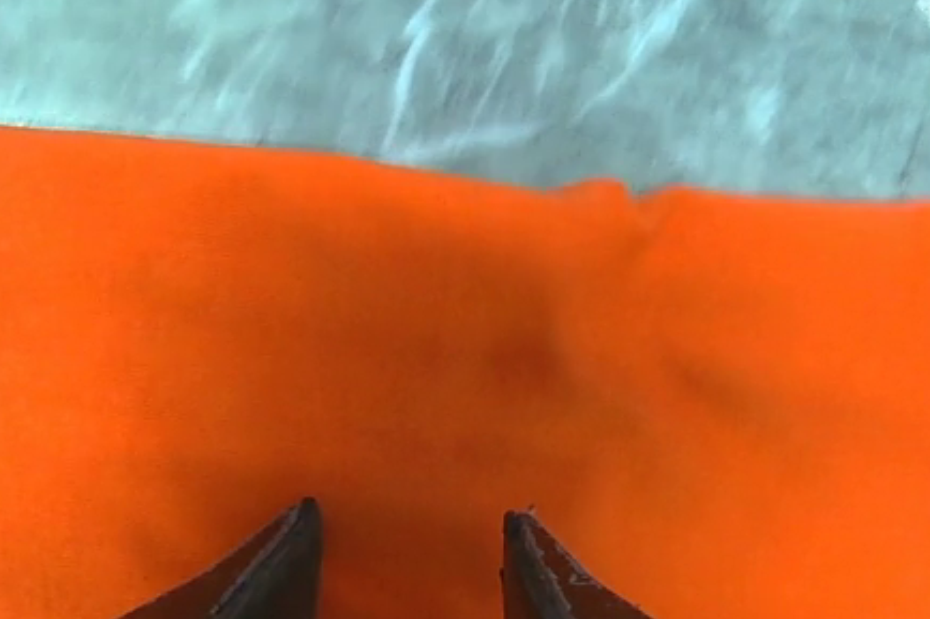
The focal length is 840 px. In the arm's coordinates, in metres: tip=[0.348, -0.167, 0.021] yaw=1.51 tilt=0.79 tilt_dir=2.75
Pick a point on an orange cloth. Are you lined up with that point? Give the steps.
Orange cloth: at (826, 431)
Going straight down, the gripper lands at: (397, 517)
Gap right in the image ≈ 0.094 m
Gap up in the image ≈ 0.013 m
Image right, in the arm's axes = (cos(yaw), sin(yaw)) = (cos(1.51), sin(1.51)) = (0.061, 0.998)
Image up, in the arm's axes = (-sin(yaw), cos(yaw)) = (-0.998, 0.061)
Move = gap right × image right + gap up × image up = 0.094 × (0.061, 0.998) + 0.013 × (-0.998, 0.061) = (-0.007, 0.095) m
New position = tip + move = (0.348, -0.167) + (-0.007, 0.095) = (0.341, -0.072) m
Length of the move = √((-0.007)² + 0.095²) = 0.095 m
Lined up (within 0.02 m)? 0.095 ≥ 0.02, so no
